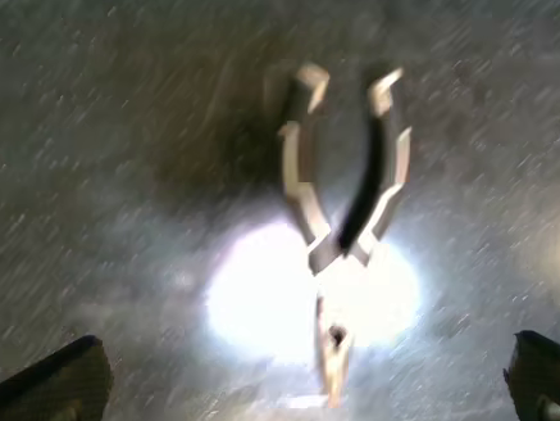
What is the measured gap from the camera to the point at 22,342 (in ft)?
0.65

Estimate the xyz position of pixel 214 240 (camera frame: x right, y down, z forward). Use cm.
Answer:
(-3.0, 1.4, 19.6)

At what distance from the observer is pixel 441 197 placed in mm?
201

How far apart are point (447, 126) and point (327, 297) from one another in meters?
0.10

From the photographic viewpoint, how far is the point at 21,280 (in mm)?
192

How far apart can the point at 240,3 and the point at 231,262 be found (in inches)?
4.53

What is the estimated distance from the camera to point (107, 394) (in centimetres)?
10.4

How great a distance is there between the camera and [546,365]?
3.07 inches

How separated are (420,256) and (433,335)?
0.04 meters

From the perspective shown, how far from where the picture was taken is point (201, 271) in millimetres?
198

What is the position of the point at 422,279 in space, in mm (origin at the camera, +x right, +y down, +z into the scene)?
(72, 35, 208)

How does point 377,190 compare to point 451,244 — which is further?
point 451,244

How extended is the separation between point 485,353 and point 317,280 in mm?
103

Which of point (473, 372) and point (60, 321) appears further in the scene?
point (473, 372)

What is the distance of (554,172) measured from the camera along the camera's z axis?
0.667 feet

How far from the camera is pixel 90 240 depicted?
0.19m

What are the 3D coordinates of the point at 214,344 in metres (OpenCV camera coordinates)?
(-0.032, 0.066, 0.205)

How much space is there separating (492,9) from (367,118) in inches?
3.03

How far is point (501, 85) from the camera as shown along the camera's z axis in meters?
0.19

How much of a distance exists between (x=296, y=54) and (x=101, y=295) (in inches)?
5.58

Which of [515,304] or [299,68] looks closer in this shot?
[299,68]
